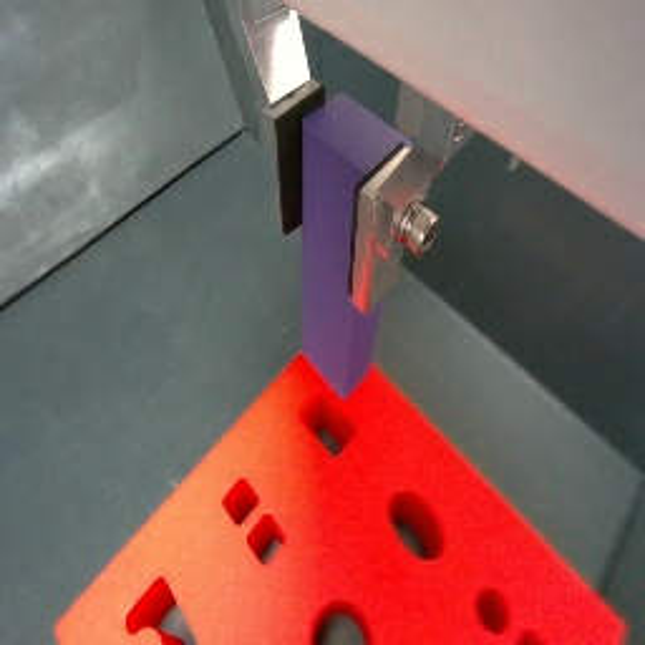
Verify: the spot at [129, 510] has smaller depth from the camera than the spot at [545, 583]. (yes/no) no
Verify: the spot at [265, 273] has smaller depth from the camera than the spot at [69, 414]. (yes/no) no
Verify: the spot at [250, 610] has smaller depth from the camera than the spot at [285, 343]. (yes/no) yes
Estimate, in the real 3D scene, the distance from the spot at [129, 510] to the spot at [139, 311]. approximately 5.8 in
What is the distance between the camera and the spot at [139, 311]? approximately 15.2 in
